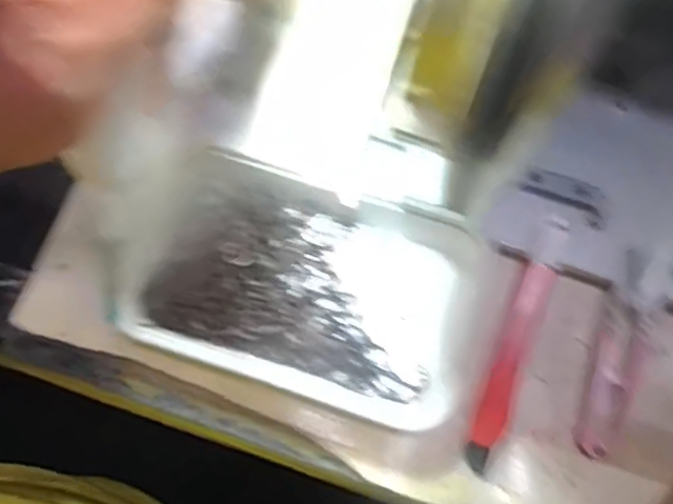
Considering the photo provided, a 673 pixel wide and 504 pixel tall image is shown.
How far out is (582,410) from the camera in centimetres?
33.8

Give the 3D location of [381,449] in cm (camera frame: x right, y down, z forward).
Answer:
(2.2, 9.6, 33.3)

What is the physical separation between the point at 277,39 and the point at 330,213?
9.3cm

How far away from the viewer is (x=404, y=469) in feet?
1.086

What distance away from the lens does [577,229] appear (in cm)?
34.4

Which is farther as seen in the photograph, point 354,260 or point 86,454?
point 86,454

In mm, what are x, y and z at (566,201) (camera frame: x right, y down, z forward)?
(116, -26, 345)

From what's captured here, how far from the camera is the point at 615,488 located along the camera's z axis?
0.328 meters

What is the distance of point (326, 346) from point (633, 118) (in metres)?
0.202

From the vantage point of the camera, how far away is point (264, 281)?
1.132 feet

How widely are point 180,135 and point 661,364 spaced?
0.273 meters

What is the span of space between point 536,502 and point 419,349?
90mm

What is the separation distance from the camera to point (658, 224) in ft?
1.148

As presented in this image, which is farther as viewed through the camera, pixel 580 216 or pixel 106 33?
pixel 580 216

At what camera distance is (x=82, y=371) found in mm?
345

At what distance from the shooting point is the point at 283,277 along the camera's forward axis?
0.348 meters

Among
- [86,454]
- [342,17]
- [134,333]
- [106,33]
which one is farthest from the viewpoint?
[86,454]

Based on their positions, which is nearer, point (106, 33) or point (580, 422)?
point (106, 33)

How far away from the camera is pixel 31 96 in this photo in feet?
0.656

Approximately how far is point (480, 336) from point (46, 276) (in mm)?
226

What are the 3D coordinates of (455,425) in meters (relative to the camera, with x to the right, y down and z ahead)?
(0.058, 0.084, 0.332)

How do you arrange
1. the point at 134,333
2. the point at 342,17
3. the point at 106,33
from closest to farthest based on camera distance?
the point at 106,33
the point at 134,333
the point at 342,17

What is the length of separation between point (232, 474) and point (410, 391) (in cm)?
21.4
